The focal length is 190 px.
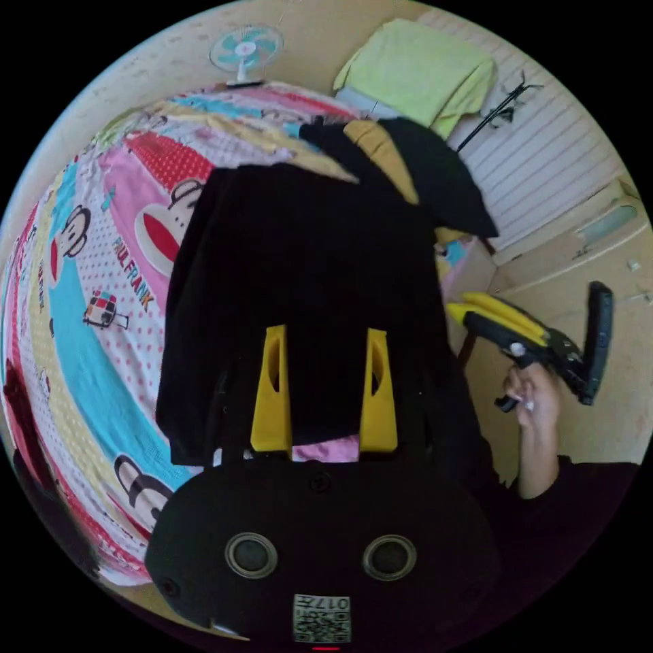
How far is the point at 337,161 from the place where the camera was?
0.270 metres

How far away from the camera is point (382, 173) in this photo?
0.807ft
